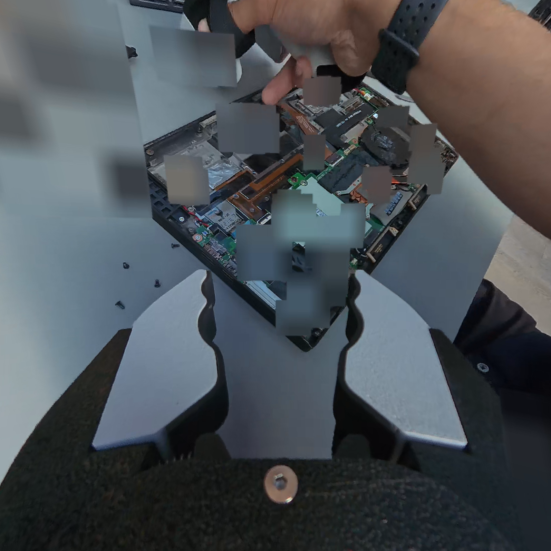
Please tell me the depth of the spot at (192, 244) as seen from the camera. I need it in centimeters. It's about 21.1 centimetres away.
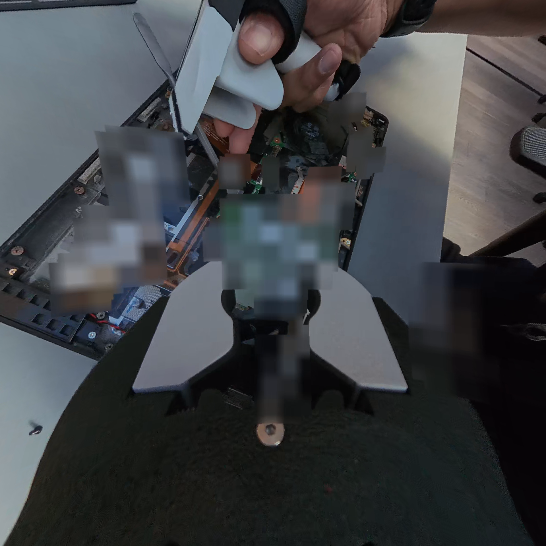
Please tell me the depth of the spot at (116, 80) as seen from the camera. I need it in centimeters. It's about 20.7 centimetres away.
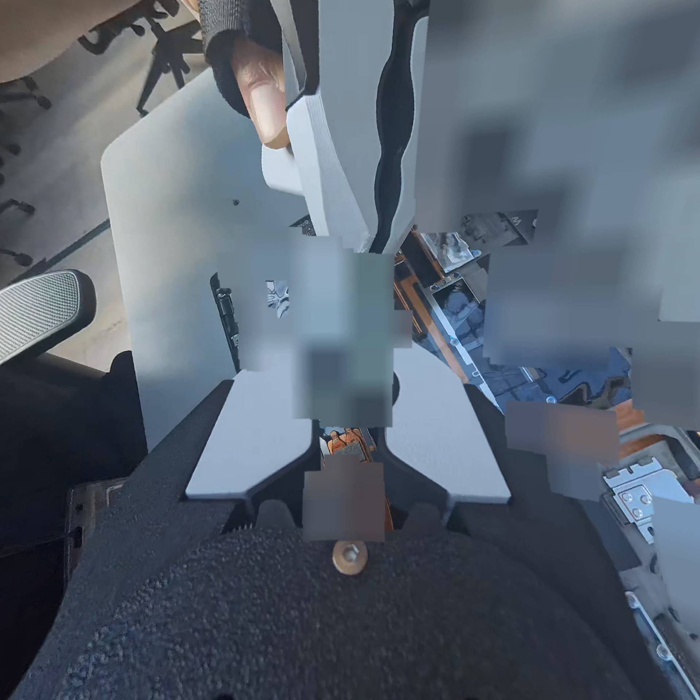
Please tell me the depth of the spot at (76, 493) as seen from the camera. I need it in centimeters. It's about 22.5 centimetres away.
